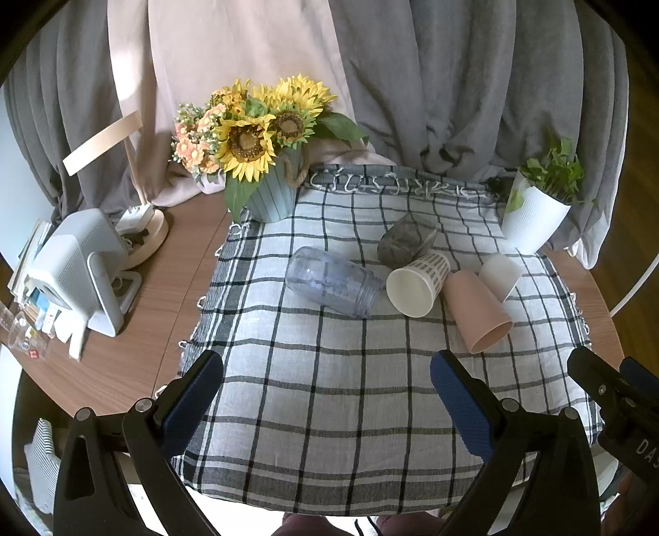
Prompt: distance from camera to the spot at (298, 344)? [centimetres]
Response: Around 33.1cm

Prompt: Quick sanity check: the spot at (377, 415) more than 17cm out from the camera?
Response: Yes

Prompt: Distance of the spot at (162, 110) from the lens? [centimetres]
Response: Around 42.9cm

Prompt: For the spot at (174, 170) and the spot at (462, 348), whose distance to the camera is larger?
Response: The spot at (174, 170)

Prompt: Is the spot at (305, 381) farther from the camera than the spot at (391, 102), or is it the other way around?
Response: The spot at (391, 102)

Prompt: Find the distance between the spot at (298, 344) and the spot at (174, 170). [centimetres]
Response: Around 59.9cm

